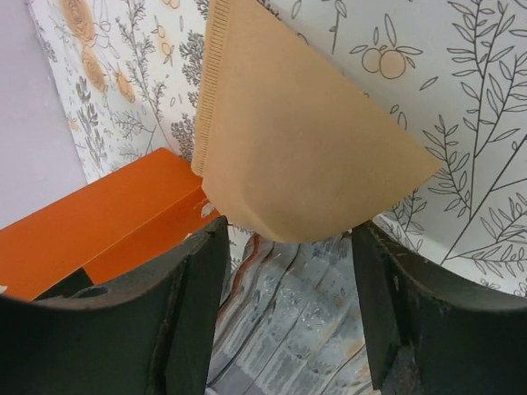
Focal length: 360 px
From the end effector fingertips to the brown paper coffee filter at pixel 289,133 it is 3.8 centimetres.
